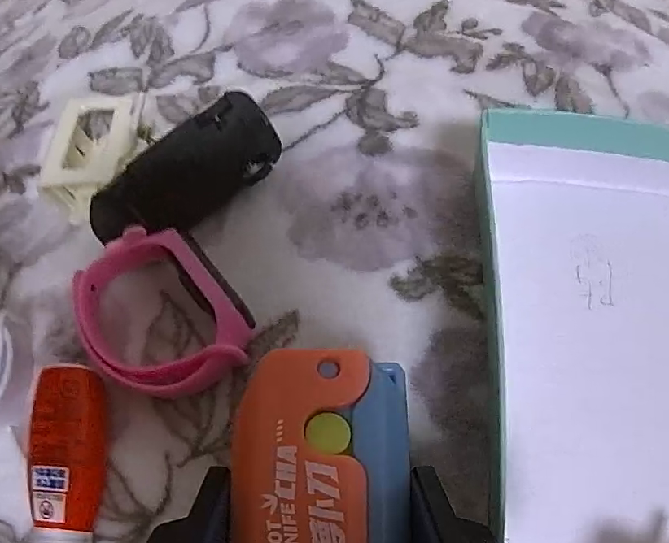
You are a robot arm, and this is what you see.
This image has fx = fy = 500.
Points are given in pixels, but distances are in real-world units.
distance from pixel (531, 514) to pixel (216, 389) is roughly 9.8 cm
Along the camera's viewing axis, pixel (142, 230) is 15.5 cm out.
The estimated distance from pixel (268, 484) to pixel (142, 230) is 9.6 cm.
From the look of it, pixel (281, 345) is 15.1 cm from the camera.
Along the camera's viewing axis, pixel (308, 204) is 17.7 cm out.
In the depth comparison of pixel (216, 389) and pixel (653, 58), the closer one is pixel (216, 389).
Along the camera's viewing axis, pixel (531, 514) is 11.4 cm out.
